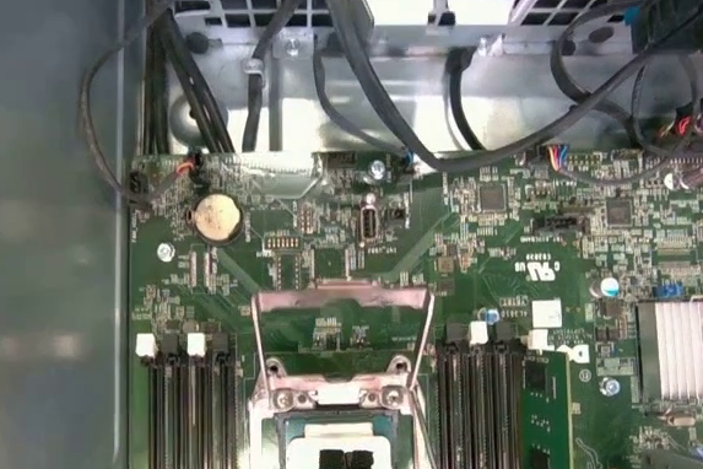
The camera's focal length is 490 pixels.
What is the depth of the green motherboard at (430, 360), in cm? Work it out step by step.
True size ≈ 22.8 cm
Edge pixels: (131, 360), (665, 360)
Size in the image = 665 − 131 = 534 px
Depth = focal length × true size ÷ size in the image = 490 × 22.8 ÷ 534 = 20.9 cm
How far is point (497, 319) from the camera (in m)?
0.21
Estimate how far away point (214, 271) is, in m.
0.21
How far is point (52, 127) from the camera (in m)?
0.15
